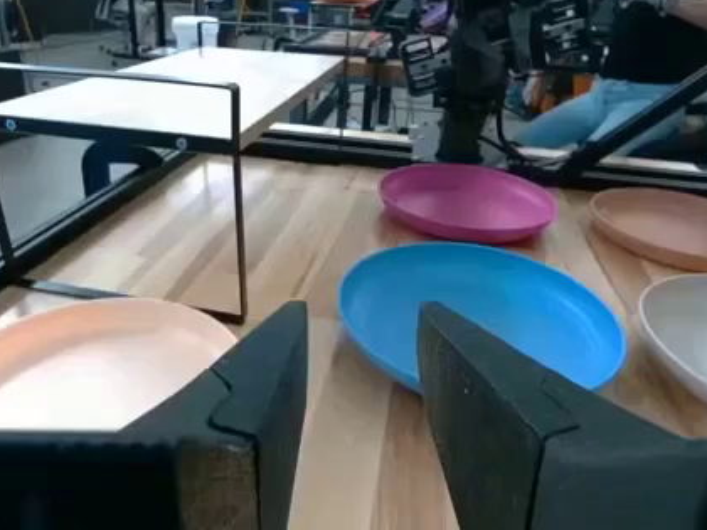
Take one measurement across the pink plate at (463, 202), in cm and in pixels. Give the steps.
True span ≈ 19.0 cm
Edge pixels: (381, 193), (555, 213)
Apparent span = sqrt((555 - 381)^2 + (213 - 193)^2) = 175 px
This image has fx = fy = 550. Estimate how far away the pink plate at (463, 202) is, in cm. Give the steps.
Depth = focal length * true span / apparent span = 550 * 19.0 / 175 = 59.7 cm
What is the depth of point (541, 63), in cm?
54.4
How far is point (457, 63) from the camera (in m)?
0.564
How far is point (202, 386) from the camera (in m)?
0.069
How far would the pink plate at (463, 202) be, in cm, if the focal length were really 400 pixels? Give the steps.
Depth = focal length * true span / apparent span = 400 * 19.0 / 175 = 43.4 cm
